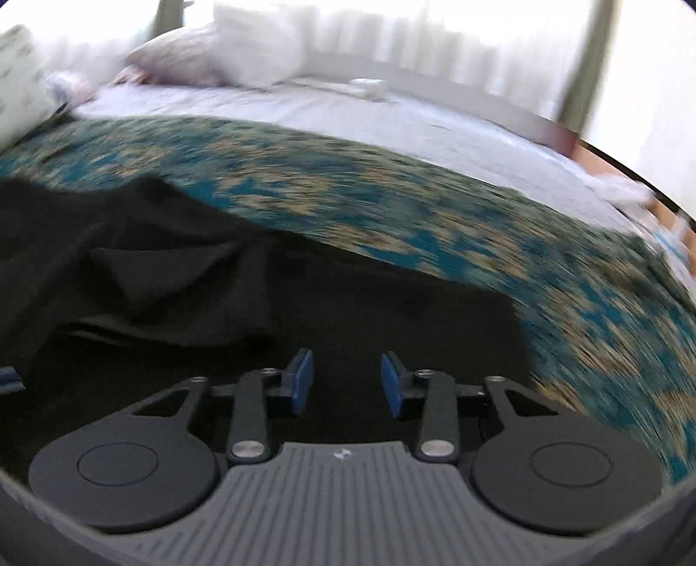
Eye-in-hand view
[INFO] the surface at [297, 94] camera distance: 89 cm
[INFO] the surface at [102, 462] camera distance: 4 cm
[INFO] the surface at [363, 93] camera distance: 103 cm
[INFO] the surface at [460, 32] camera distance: 114 cm
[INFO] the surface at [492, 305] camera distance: 23 cm
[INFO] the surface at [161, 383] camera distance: 14 cm
